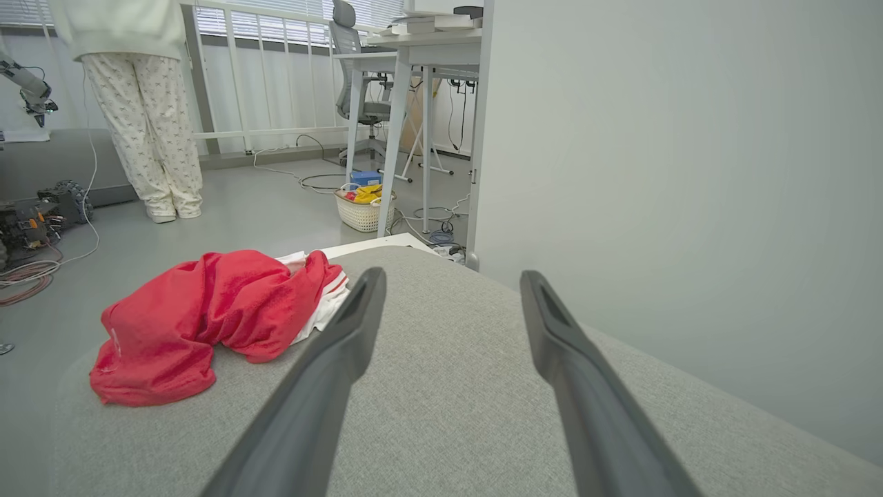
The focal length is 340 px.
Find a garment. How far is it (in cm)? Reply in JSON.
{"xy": [136, 80], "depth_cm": 134.6}
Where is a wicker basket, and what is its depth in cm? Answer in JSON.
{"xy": [360, 215], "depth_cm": 153.7}
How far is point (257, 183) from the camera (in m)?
2.312
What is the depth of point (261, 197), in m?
2.014
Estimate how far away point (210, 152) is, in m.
2.594
